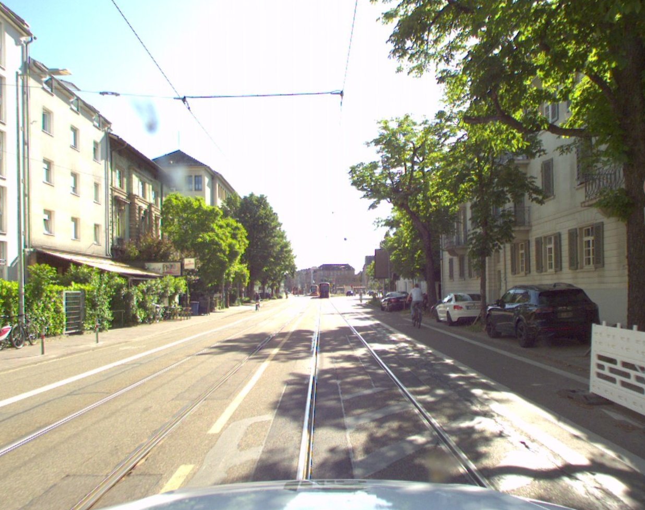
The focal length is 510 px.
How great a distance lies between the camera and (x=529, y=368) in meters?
9.76

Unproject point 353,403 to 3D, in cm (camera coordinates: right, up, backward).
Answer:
(41, -199, -677)

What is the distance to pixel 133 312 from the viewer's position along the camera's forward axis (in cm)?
2608

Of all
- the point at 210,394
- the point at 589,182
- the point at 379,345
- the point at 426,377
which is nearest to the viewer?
the point at 210,394

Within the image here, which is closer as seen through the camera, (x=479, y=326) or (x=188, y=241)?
(x=479, y=326)

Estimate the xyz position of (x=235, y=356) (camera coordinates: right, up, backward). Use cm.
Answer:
(-209, -240, -1186)

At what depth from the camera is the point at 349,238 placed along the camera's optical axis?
4704 centimetres

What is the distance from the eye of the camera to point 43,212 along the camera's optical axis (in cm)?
2868

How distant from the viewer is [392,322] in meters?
23.8

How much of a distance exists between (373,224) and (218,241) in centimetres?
1366

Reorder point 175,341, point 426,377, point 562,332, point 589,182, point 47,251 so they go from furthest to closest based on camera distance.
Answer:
point 47,251 > point 589,182 > point 175,341 > point 562,332 > point 426,377

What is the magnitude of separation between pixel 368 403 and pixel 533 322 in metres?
7.61

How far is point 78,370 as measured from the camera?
10584 mm

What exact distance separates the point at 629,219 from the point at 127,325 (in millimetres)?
22687

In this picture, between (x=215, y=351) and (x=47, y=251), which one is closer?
(x=215, y=351)

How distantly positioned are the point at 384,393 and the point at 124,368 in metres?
6.07

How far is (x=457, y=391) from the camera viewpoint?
749 cm

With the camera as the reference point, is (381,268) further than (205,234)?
Yes

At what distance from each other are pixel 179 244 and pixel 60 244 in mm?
13223

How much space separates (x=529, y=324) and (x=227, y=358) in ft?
24.8

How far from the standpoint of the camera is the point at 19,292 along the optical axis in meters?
15.8

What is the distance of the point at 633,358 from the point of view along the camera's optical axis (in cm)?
609

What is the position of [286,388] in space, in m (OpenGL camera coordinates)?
(-0.58, -2.09, -7.91)
